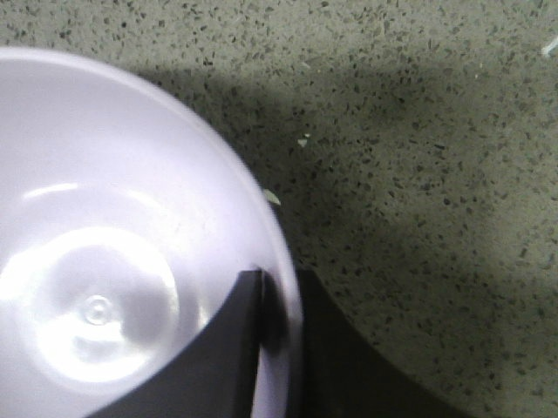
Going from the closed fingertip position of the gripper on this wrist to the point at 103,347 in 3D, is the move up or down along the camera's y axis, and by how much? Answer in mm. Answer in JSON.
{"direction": "down", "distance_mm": 23}

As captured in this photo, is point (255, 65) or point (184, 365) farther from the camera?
point (255, 65)

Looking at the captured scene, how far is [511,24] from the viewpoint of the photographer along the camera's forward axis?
0.16 meters

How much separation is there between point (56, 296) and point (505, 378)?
0.16m

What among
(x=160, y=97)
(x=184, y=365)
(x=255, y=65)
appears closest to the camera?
(x=184, y=365)

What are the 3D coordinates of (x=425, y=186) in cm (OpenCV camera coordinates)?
(5.3, -0.3, 15.7)

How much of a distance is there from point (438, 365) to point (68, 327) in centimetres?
12.9

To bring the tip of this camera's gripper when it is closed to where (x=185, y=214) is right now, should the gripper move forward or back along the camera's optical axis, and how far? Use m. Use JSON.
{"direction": "forward", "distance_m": 0.024}

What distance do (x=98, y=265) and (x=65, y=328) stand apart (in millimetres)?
24

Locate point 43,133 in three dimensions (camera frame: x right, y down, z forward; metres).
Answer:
(-0.072, -0.019, 0.133)

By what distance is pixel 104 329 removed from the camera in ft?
0.50

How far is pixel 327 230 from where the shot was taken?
0.16m

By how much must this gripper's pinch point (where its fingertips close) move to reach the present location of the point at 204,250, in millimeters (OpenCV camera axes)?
(-25, -12, 24)

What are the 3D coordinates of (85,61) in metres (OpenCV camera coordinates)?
(-0.047, -0.033, 0.106)

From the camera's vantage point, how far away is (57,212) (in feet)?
0.50

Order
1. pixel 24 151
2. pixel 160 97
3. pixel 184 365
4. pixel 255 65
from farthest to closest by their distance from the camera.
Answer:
pixel 255 65, pixel 24 151, pixel 160 97, pixel 184 365

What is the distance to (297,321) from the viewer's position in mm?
90

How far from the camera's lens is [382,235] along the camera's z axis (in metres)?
0.16

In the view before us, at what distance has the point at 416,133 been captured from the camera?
15.9 cm

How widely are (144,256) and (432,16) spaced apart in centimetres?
13.8

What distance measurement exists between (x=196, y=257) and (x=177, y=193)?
23 mm

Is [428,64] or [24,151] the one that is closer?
[24,151]

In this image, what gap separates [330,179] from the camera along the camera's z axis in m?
0.16

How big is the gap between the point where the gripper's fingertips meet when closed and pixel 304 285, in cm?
1.6

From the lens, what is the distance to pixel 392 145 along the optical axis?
0.520 ft

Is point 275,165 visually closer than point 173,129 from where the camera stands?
No

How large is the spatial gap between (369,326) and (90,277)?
0.327ft
